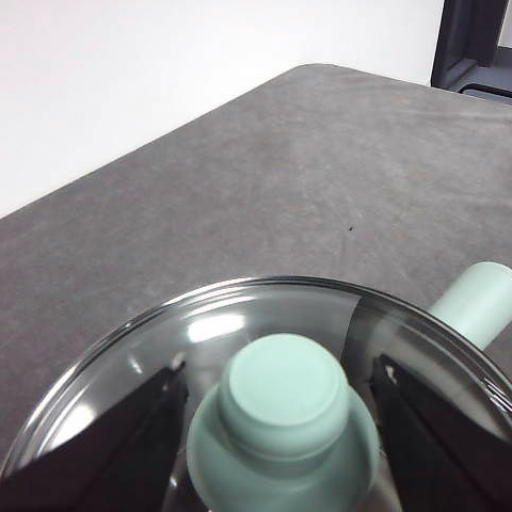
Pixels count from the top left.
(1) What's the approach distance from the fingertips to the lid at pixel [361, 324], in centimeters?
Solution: That'd be 5.9 cm.
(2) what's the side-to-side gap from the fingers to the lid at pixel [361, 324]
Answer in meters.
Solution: 0.030 m to the right, more or less.
